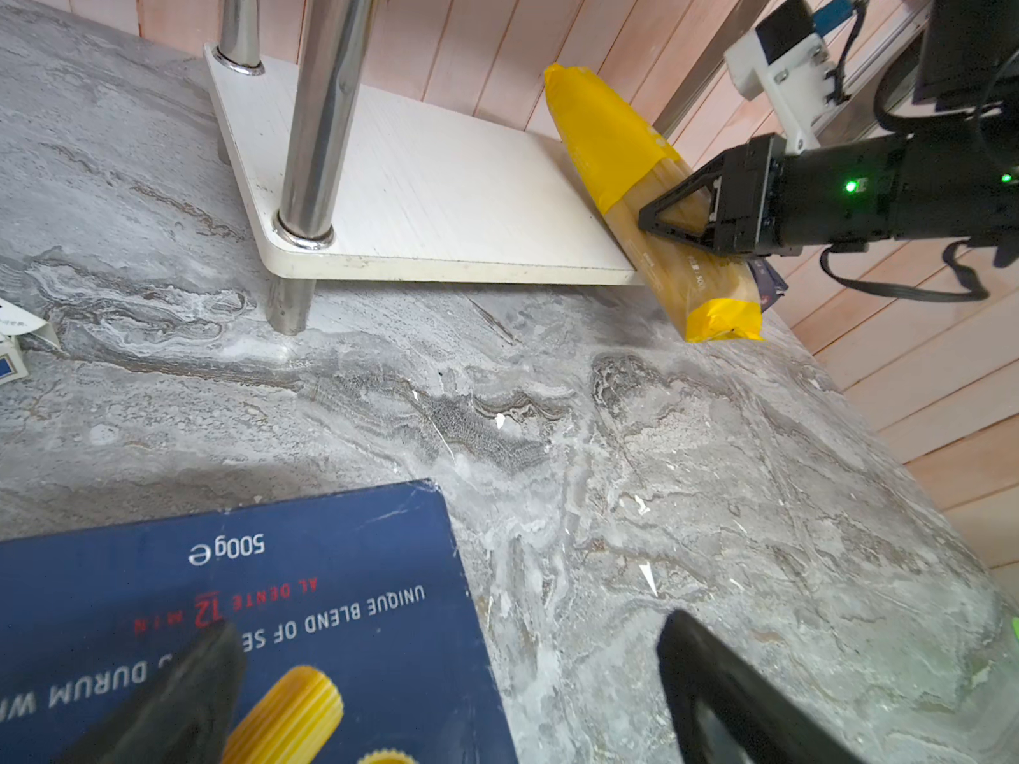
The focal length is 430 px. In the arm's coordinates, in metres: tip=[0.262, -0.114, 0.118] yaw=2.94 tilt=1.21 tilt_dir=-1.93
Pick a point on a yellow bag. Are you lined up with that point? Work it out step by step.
Yellow bag: at (628, 165)
Where the gripper would land if it went straight down: (395, 674)
Offset right in the image ≈ 0.167 m
Offset up in the image ≈ 0.356 m
Image right, in the arm's axes = (cos(yaw), sin(yaw)) = (cos(2.94), sin(2.94)) = (-0.980, 0.200)
Image up, in the arm's axes = (-sin(yaw), cos(yaw)) = (-0.200, -0.980)
Move = offset right · image right + offset up · image up = 0.167 · (-0.980, 0.200) + 0.356 · (-0.200, -0.980) = (-0.235, -0.315) m
New position = tip + move = (0.262, -0.114) + (-0.235, -0.315) = (0.027, -0.429) m
Distance to move = √((-0.235)² + (-0.315)²) = 0.393 m
Lined up (within 0.02 m)? 0.393 ≥ 0.02, so no
